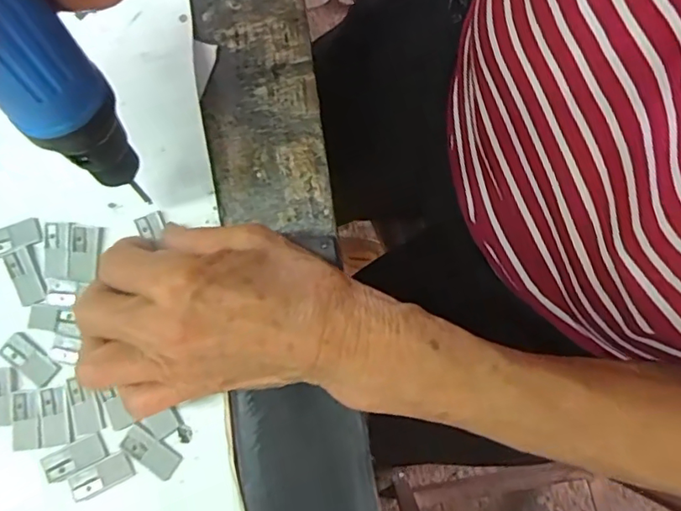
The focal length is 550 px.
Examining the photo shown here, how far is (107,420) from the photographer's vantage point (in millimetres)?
259

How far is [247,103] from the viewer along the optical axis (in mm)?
286

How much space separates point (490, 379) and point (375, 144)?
0.299 metres

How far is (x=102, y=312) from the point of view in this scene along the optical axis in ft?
0.723

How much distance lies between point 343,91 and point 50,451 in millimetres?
348

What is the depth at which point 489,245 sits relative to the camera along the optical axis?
0.332 meters

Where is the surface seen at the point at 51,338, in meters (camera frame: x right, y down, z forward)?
(-0.140, 0.040, 0.266)

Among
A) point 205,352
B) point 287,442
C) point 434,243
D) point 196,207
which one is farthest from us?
point 434,243

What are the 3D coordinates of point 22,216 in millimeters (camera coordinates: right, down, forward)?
(-160, -20, 275)

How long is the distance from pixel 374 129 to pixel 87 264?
27.9cm

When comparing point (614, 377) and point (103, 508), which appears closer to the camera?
point (614, 377)

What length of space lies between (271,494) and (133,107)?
19.9 centimetres

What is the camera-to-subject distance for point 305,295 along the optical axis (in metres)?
0.210

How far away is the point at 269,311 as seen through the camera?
0.206m

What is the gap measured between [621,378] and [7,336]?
0.917 feet

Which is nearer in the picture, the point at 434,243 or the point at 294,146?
the point at 294,146

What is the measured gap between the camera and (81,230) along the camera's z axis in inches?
10.71

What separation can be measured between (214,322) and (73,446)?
0.380ft

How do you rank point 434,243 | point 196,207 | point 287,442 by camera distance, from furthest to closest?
point 434,243
point 196,207
point 287,442

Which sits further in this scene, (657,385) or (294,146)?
(294,146)

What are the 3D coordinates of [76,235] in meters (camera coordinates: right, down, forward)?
(-0.131, -0.010, 0.271)

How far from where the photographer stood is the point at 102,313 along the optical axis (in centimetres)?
22.0

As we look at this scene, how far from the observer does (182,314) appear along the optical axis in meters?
0.199
